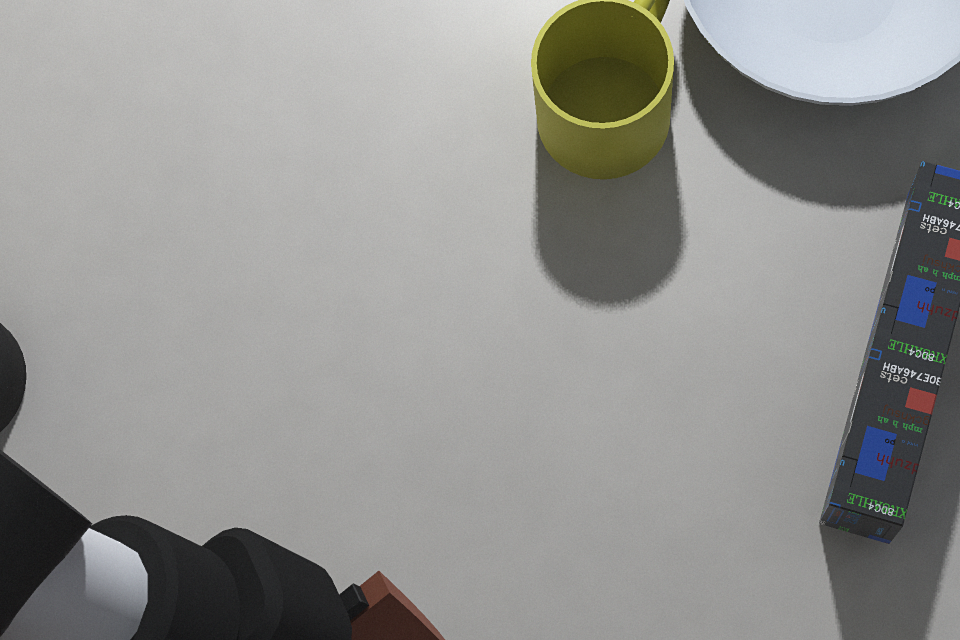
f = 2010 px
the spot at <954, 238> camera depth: 103.1 centimetres
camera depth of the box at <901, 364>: 101.5 centimetres
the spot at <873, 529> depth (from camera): 102.1 centimetres
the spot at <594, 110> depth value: 111.7 centimetres
